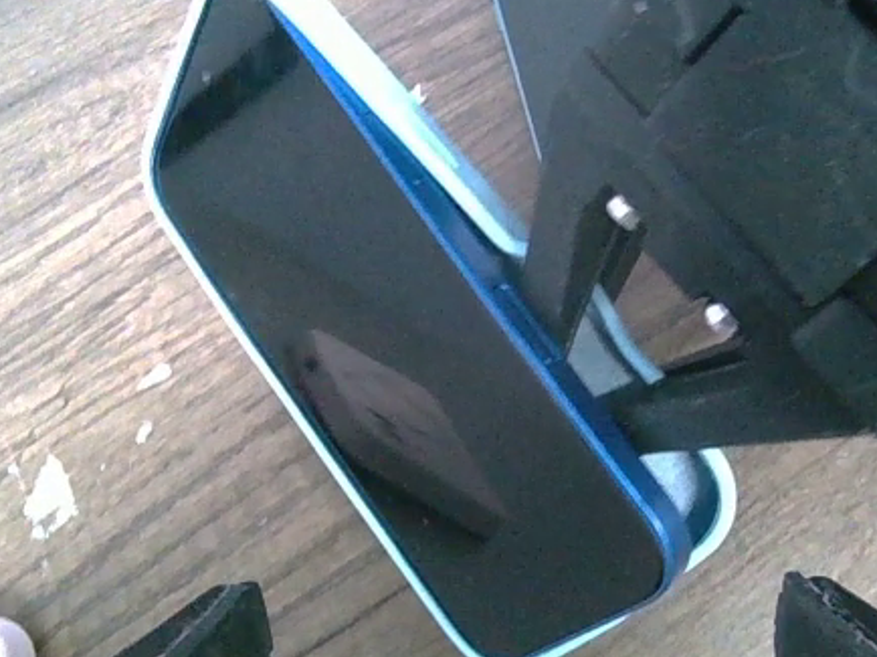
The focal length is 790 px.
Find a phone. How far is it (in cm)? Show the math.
Location: (350, 243)
Endpoints: (190, 16), (614, 620)
Apparent size = sqrt((614 - 190)^2 + (620 - 16)^2) = 738 px
Physical size: about 14.8 cm
Distance = focal length * physical size / apparent size = 790 * 14.8 / 738 = 15.8 cm
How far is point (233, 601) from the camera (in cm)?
8.7
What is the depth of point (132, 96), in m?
0.273
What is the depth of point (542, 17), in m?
0.250
